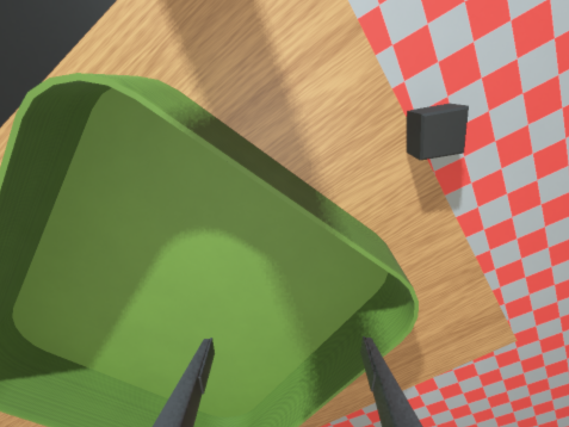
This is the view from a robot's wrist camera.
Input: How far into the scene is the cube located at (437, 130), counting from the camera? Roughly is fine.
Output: 0.19 m.
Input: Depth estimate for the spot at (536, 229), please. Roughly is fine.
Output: 0.25 m.
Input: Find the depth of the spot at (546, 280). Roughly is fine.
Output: 0.27 m.
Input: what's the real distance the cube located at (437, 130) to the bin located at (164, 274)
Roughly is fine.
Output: 0.24 m.
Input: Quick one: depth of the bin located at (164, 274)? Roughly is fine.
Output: 0.27 m.
